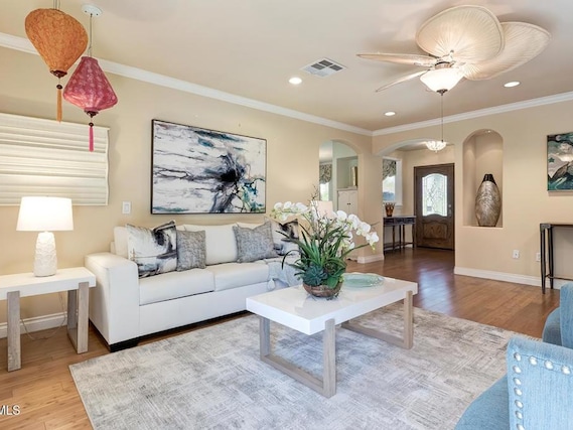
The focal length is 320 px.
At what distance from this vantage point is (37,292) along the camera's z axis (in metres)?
2.41

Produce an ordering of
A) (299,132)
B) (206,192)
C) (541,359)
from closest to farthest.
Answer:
(541,359)
(206,192)
(299,132)

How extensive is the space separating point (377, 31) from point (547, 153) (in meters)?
3.28

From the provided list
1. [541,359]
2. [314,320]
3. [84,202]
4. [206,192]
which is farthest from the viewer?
[206,192]

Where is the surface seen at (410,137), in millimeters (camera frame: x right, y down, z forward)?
(2251, -1406, 5769)

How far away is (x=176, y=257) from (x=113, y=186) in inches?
41.7

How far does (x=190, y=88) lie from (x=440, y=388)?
3838 mm

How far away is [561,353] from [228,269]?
9.29 ft

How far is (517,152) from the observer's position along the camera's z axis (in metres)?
4.53

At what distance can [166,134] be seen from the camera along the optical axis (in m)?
3.70

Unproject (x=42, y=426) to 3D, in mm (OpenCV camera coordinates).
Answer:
(-1250, 1087, 1704)

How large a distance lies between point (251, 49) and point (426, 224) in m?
6.90

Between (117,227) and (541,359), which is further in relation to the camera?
(117,227)

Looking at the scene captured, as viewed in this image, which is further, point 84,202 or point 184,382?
point 84,202

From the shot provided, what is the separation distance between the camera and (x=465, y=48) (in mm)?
2332

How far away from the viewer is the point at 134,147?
352cm

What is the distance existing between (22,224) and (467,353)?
3.46 meters

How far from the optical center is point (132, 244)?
2856 millimetres

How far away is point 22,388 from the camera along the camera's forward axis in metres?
2.06

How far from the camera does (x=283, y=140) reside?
488 cm

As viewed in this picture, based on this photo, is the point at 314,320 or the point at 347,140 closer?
the point at 314,320

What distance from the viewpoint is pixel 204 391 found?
1964mm

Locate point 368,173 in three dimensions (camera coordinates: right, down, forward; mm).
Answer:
(1616, -815, 6312)
